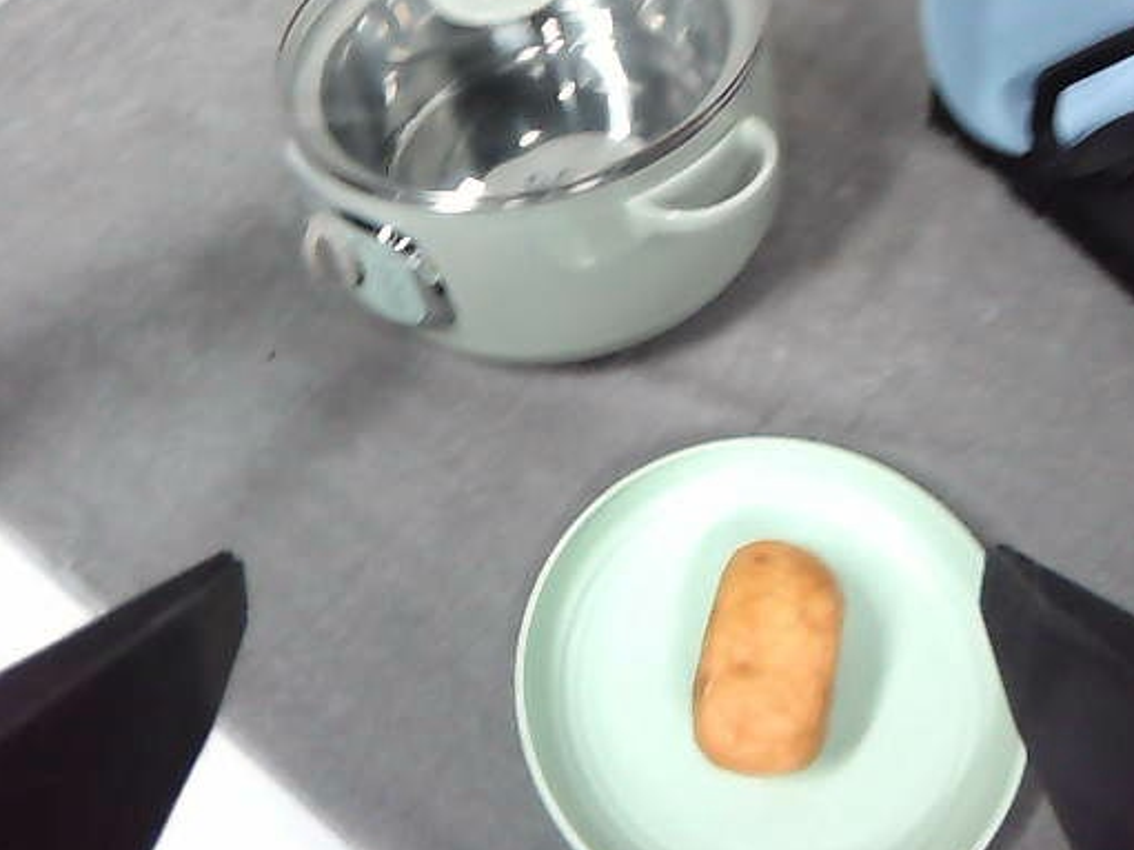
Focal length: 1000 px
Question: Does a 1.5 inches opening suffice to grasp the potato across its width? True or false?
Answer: false

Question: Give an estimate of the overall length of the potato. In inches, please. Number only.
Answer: 3.4

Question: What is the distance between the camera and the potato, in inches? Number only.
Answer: 14.4

